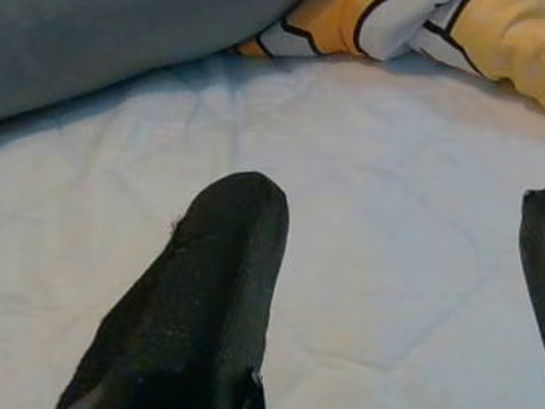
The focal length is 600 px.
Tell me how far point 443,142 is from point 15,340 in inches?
10.38

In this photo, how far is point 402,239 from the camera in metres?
0.315

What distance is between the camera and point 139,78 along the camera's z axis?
489 millimetres

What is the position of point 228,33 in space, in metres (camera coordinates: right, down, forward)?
(-0.032, -0.127, 0.446)

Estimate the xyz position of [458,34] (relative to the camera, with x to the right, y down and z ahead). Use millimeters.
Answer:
(113, -103, 349)

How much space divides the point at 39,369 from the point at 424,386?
0.649 ft

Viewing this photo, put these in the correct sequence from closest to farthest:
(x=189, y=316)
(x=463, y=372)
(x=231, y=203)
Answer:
(x=189, y=316)
(x=231, y=203)
(x=463, y=372)

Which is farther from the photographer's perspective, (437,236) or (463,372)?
(437,236)

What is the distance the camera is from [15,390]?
33.0cm

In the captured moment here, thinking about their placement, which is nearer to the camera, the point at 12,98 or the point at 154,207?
the point at 154,207

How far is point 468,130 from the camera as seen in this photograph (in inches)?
13.84

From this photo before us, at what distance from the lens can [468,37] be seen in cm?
34.2

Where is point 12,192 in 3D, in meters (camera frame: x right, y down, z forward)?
(-0.175, -0.009, 0.435)

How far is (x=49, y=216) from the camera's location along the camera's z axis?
1.341 ft

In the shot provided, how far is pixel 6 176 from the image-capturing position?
44.9 centimetres

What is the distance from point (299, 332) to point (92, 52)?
0.258 meters

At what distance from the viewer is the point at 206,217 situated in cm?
8.7

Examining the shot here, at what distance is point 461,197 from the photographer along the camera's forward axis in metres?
0.321

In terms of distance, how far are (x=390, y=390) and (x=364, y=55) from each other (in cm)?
25.4

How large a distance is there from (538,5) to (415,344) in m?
0.201

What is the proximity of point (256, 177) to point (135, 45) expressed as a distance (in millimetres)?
367

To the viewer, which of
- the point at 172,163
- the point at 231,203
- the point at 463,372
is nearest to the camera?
the point at 231,203

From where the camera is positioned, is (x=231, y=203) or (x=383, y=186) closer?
(x=231, y=203)
